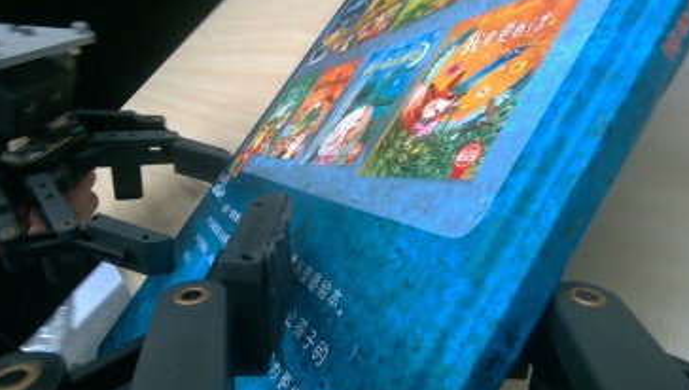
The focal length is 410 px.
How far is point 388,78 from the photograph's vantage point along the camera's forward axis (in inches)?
5.59

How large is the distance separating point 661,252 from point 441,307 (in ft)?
0.322

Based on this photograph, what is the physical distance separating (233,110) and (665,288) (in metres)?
0.302

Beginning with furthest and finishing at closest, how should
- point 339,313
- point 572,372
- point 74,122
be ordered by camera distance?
1. point 74,122
2. point 339,313
3. point 572,372

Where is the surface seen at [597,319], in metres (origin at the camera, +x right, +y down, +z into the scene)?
(0.038, 0.019, 0.063)

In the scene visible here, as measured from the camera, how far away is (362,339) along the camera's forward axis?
0.073m

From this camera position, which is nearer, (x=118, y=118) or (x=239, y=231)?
(x=239, y=231)

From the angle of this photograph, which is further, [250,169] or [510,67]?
[250,169]

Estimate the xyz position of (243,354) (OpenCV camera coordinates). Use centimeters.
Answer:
(-1.8, 2.9, 7.4)

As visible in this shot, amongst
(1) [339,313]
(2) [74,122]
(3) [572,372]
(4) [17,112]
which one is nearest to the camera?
(3) [572,372]

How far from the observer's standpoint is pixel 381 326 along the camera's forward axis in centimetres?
7.1

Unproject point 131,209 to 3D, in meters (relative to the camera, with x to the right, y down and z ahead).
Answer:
(-0.177, 0.012, 0.332)

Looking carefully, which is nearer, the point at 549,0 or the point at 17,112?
the point at 549,0

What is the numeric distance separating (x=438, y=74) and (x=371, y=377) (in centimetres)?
7.5

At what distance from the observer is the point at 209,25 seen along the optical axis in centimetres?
53.3

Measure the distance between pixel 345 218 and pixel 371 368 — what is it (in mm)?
38

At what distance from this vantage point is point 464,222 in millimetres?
71

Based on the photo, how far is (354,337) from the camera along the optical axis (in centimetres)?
7.4

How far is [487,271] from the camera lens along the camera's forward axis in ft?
0.205

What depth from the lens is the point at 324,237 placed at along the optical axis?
0.100 m

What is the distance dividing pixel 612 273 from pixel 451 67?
82mm

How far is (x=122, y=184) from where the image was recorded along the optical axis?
0.265 metres
